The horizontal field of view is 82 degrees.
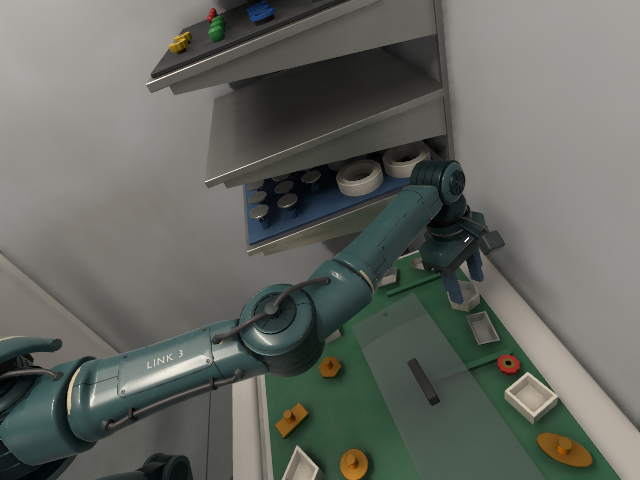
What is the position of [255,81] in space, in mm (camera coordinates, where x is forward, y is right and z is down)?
(1084, -190, -466)

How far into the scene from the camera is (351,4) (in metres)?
0.548

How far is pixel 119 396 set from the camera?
0.377 m

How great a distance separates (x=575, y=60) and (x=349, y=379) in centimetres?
54.8

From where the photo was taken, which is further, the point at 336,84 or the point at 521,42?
the point at 336,84

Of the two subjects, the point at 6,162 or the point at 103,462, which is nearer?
the point at 6,162

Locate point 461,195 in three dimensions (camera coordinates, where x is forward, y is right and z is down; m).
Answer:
(0.531, 0.204, -0.064)

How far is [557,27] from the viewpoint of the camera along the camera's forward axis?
1.217 ft

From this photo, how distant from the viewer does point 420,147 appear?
0.802 m

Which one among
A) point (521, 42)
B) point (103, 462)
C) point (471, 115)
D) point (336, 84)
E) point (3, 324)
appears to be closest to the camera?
point (521, 42)

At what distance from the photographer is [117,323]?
5.030ft

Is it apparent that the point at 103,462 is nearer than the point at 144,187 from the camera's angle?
No

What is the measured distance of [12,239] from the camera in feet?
4.027

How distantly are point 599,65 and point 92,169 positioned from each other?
1256 millimetres

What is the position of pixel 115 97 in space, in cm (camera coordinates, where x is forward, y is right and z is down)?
(103.8, -57.6, -40.1)

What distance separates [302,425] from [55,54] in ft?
3.543

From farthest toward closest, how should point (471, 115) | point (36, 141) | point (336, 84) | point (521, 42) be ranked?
1. point (36, 141)
2. point (336, 84)
3. point (471, 115)
4. point (521, 42)

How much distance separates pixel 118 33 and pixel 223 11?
276 millimetres

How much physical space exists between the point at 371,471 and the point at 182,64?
0.669 metres

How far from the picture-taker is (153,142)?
3.708 ft

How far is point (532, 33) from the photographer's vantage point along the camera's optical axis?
0.408 metres

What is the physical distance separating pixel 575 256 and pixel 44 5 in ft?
4.039

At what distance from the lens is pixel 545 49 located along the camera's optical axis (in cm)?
39.8
